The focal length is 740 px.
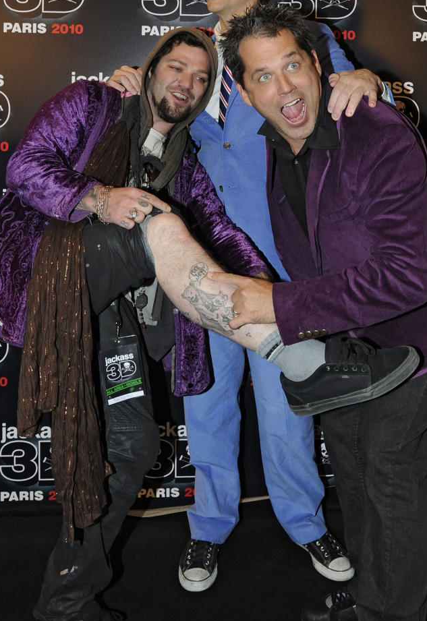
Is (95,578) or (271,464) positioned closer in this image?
(95,578)

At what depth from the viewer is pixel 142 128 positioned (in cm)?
218

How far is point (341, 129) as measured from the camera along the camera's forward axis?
1741mm

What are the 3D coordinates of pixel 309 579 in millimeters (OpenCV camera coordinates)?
(334, 938, 2576)

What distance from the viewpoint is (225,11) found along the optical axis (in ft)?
8.59

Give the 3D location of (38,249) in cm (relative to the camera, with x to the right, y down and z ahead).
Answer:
(-46, -16, 193)

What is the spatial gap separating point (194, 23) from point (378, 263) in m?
1.89

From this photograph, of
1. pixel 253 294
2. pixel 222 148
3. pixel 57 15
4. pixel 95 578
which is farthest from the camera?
pixel 57 15

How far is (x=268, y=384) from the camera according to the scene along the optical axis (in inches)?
101

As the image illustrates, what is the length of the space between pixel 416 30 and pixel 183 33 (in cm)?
133

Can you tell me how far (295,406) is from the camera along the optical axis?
68.0 inches

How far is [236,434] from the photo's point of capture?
8.91 ft

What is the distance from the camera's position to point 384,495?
5.68 feet

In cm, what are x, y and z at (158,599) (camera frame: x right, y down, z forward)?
(-18, 96, 244)

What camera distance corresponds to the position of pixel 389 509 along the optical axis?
1719 mm

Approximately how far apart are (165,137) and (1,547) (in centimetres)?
168

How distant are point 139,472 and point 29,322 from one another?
531 millimetres

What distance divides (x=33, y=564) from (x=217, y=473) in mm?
749

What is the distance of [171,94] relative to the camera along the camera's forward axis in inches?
86.7

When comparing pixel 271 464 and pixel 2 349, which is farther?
pixel 2 349

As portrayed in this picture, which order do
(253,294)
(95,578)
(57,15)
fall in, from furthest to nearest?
(57,15)
(95,578)
(253,294)

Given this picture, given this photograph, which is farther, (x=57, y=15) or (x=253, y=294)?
(x=57, y=15)

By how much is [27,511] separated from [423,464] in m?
1.93
